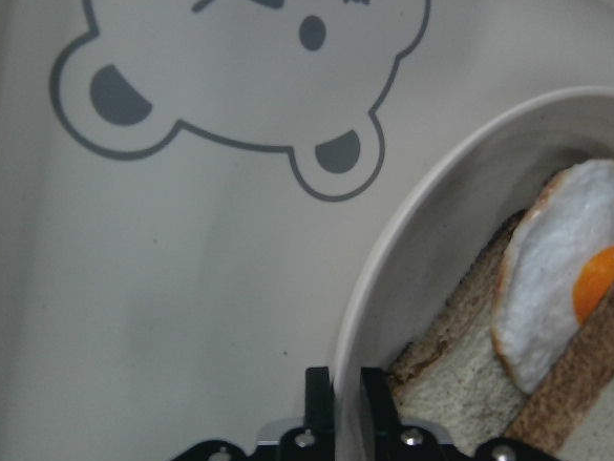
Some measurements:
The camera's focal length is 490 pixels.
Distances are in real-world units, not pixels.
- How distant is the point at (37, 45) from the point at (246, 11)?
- 5.9 cm
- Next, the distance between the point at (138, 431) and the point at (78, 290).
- 5.0 cm
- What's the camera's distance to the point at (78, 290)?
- 14.2 cm
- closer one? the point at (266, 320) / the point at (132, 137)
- the point at (132, 137)
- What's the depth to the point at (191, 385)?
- 15.9 cm
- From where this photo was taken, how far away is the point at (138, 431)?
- 15.5 cm
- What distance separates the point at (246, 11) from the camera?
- 14.7 cm
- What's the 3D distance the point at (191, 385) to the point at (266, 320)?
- 3.2 cm
